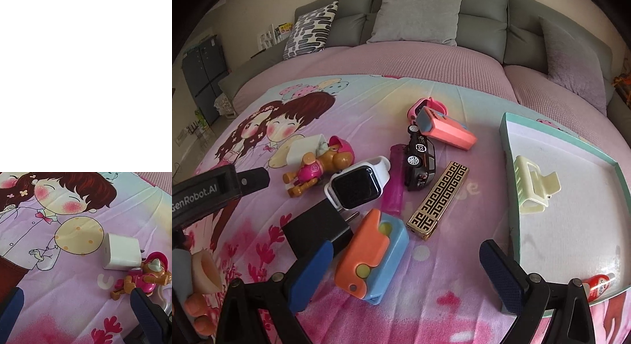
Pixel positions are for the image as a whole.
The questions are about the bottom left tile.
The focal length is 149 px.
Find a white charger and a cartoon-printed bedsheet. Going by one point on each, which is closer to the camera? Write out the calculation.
White charger: at (119, 253), depth: about 16.4 cm
Cartoon-printed bedsheet: at (28, 232), depth: about 18.4 cm
Depths: 16.4 < 18.4
Closer: white charger
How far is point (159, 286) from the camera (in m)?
0.16
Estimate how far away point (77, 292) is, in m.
0.16
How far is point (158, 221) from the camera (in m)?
0.24
